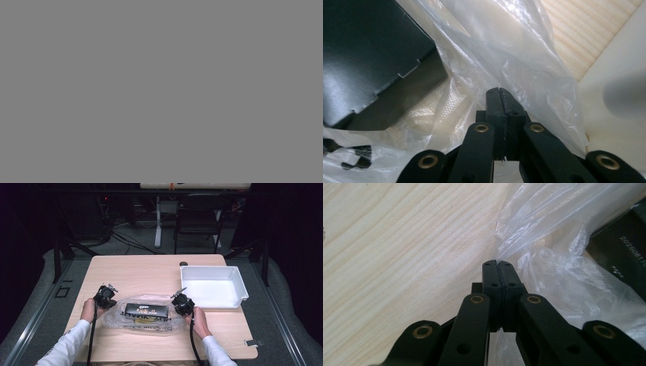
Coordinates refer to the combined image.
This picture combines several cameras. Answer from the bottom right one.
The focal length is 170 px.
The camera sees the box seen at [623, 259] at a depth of 9.2 centimetres.
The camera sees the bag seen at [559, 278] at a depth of 10.3 centimetres.
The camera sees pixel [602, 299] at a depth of 9.7 centimetres.
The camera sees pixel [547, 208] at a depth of 11.0 centimetres.
